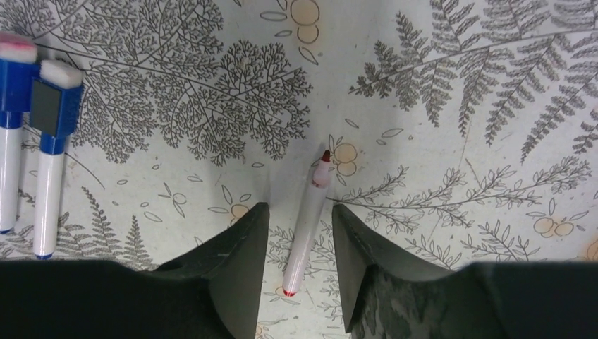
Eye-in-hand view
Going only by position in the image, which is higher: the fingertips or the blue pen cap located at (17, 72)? the blue pen cap located at (17, 72)
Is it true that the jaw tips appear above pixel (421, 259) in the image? yes
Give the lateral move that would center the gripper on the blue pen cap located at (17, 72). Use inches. left: 4.3 inches
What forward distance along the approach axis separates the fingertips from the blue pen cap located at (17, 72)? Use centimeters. around 2.4 centimeters
